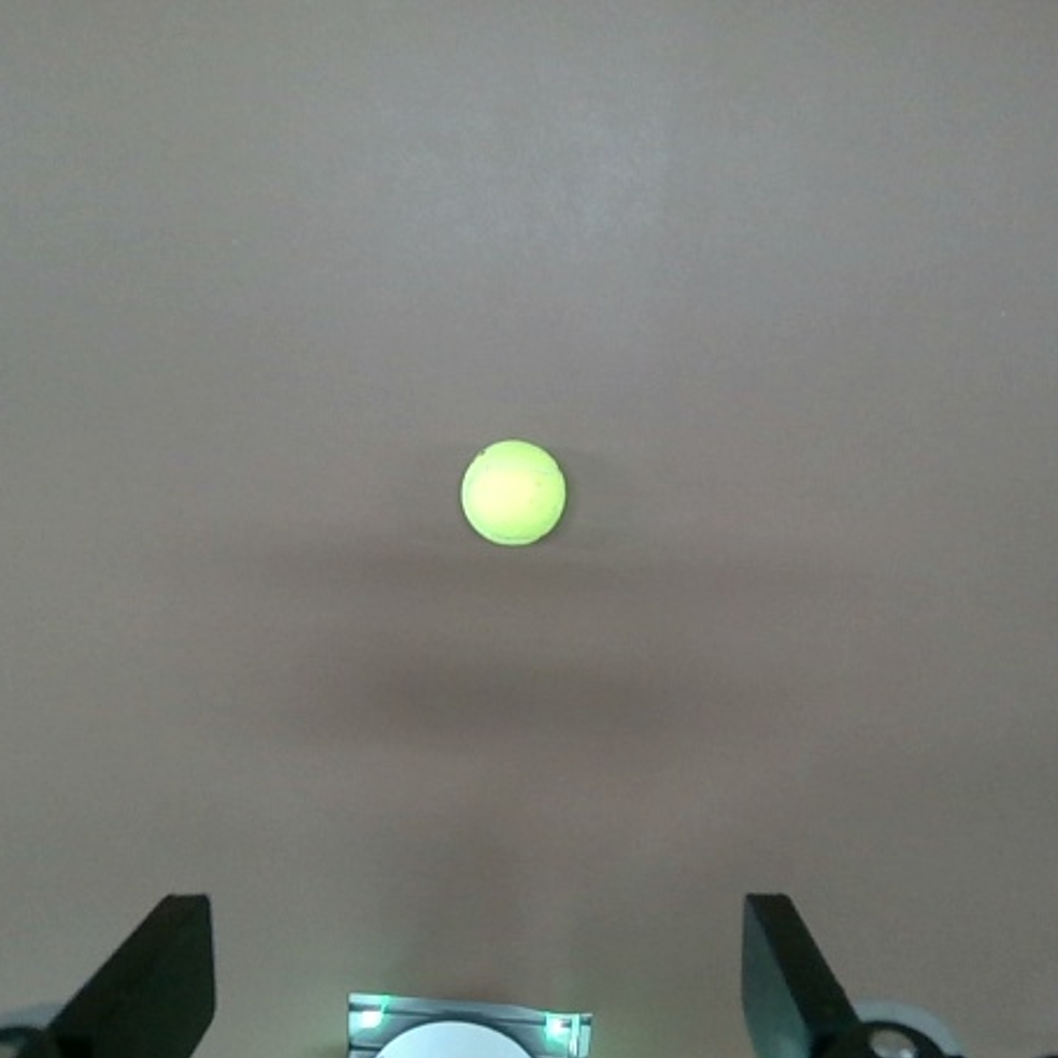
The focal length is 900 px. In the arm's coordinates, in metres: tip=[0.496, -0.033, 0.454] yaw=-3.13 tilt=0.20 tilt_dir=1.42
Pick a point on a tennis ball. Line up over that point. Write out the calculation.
Tennis ball: pixel (512, 482)
Where the gripper would land: (541, 480)
Error right in the image ≈ -0.018 m
Error up in the image ≈ -0.001 m
Image right, in the arm's axes = (cos(yaw), sin(yaw)) = (cos(-3.13), sin(-3.13)) = (-1.000, -0.012)
Image up, in the arm's axes = (-sin(yaw), cos(yaw)) = (0.012, -1.000)
Move = error right * image right + error up * image up = -0.018 * (-1.000, -0.012) + (-0.001) * (0.012, -1.000) = (0.018, 0.001) m
Target = tip + move = (0.496, -0.033) + (0.018, 0.001) = (0.514, -0.032) m
Distance to move = sqrt(0.018^2 + 0.001^2) = 0.018 m
Lined up before the move (within 0.02 m)? 0.018 < 0.02, so yes
